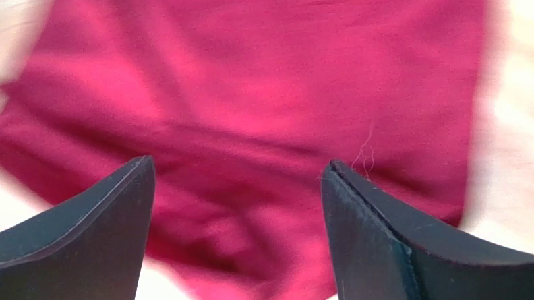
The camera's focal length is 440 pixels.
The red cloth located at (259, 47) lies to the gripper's right.
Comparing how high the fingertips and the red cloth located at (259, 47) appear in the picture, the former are lower.
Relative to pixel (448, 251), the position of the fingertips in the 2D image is higher.
